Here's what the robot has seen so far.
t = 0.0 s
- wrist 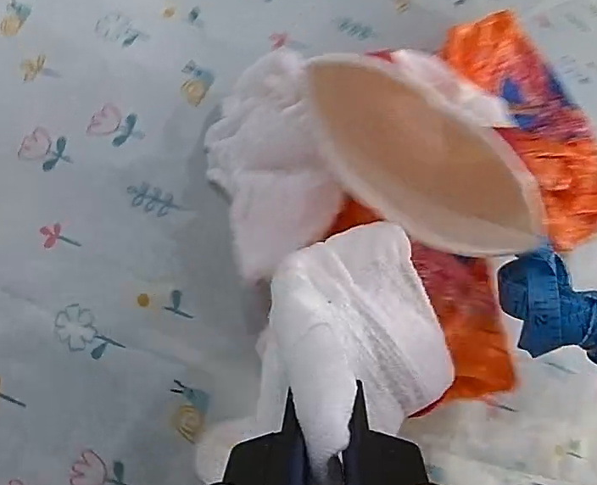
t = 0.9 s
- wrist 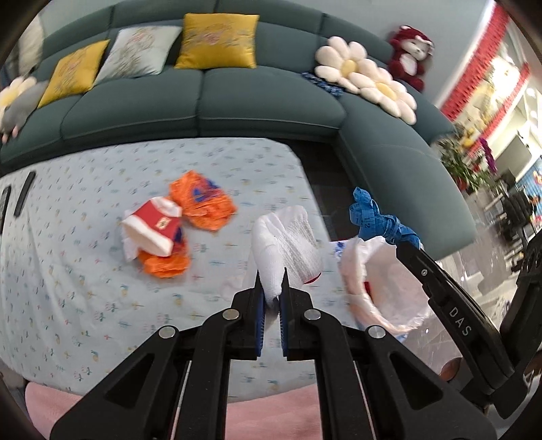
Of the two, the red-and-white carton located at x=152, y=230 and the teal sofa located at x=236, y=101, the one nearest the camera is the red-and-white carton.
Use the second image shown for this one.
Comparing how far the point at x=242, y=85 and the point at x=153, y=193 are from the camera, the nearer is the point at x=153, y=193.
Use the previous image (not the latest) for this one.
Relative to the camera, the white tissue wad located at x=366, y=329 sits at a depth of 5 in.
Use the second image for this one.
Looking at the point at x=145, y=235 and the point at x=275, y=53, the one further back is the point at x=275, y=53.
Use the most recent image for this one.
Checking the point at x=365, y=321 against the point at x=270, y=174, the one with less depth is the point at x=365, y=321.
